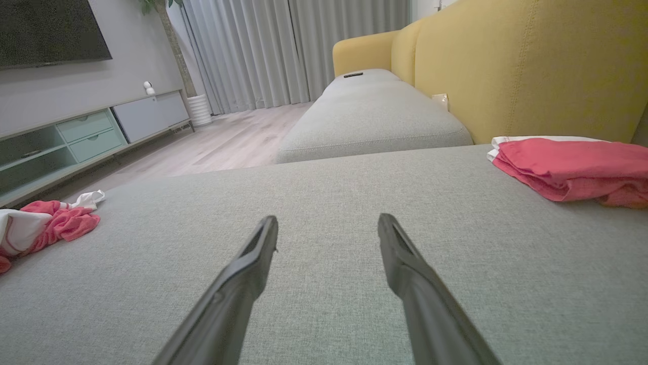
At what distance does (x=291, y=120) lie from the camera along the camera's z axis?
2.778 m

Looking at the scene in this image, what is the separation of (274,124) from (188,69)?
1.657 meters

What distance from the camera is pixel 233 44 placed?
355.9 centimetres

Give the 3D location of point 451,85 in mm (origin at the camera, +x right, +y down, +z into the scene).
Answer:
(440, -404, 850)

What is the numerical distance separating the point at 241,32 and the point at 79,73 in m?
2.109

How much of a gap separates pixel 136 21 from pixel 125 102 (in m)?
1.351

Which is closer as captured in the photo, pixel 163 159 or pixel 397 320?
pixel 397 320

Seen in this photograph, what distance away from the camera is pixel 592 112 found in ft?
1.646

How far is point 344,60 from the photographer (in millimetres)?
2688

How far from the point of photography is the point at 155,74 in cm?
298.4

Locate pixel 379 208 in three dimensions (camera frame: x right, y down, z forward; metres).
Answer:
(0.064, 0.007, 0.289)

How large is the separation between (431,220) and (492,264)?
70 mm

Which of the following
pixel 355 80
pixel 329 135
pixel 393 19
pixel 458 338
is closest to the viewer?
pixel 458 338

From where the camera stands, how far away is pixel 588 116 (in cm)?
50.8

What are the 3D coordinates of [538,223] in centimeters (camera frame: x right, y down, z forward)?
(20.8, 2.0, 23.5)

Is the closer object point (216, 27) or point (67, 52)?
point (67, 52)

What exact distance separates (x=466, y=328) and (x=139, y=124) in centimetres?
296.0

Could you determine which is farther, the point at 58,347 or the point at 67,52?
the point at 67,52

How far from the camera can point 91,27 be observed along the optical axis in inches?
84.34

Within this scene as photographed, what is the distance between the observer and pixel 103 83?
2.346 metres

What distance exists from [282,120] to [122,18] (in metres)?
2.000

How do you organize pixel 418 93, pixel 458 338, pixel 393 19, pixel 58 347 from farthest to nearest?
1. pixel 393 19
2. pixel 418 93
3. pixel 58 347
4. pixel 458 338

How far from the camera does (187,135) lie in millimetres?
2952
